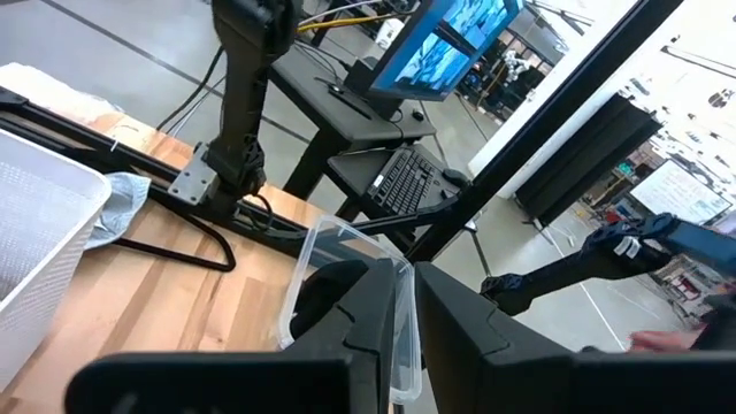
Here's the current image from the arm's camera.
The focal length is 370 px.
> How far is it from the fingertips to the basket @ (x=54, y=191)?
34.8 cm
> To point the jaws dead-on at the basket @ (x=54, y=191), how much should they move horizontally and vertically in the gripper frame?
28.0 cm to the left, 3.6 cm down
